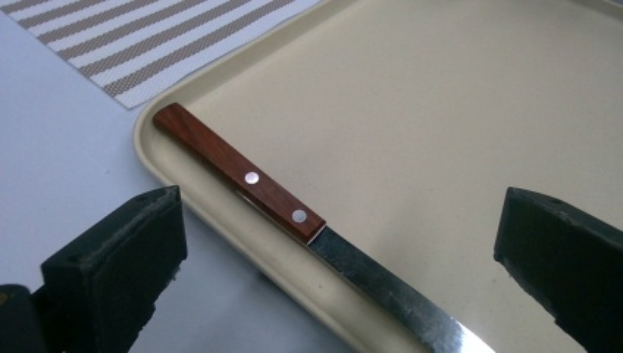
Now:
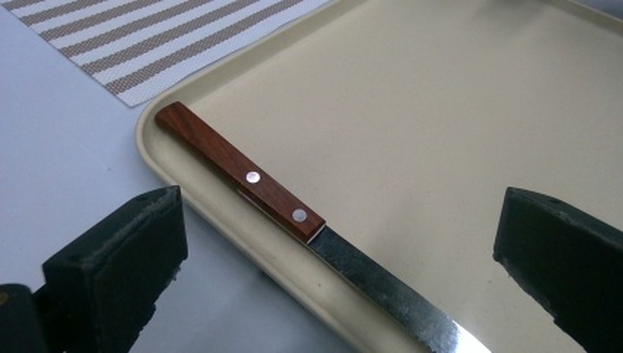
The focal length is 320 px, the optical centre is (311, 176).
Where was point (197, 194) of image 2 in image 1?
[195, 196]
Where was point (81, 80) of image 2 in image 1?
[79, 82]
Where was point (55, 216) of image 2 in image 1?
[53, 220]
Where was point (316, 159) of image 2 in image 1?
[316, 158]
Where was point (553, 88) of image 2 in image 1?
[558, 82]
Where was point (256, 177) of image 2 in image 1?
[255, 177]
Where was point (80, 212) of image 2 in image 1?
[78, 216]
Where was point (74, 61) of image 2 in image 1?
[71, 63]
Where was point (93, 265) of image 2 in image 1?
on the gripper
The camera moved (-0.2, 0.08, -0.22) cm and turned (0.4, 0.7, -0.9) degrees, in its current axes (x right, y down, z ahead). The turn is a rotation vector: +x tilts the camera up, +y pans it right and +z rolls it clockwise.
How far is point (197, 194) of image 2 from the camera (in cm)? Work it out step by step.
In image 1: (195, 196)
Lens distortion: small
Corrected for the turn = (195, 196) rotated by (-0.4, -0.7, 0.9) degrees = (190, 196)
Disparity in x = 190 - 197 = -7 px, too small to triangulate
Depth by eye ≈ 14.5 cm
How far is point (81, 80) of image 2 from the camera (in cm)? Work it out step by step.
In image 1: (79, 82)
Lens distortion: small
Corrected for the turn = (79, 82) rotated by (-0.4, -0.7, 0.9) degrees = (75, 80)
Disparity in x = 75 - 81 = -6 px, too small to triangulate
Depth by eye ≈ 18.1 cm
